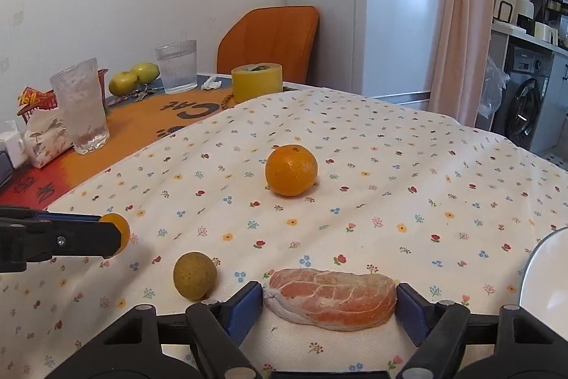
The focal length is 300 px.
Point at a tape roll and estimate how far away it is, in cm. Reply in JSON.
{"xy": [254, 80], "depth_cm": 40.0}
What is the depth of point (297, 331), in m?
0.14
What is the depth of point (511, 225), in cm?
21.4
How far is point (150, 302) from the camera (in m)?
0.15
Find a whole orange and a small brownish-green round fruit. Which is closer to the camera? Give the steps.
Whole orange: pixel (290, 168), depth ≈ 22.2 cm
Small brownish-green round fruit: pixel (194, 273), depth ≈ 15.3 cm
Compare the depths: 15.3 < 22.2
Closer to the camera: small brownish-green round fruit
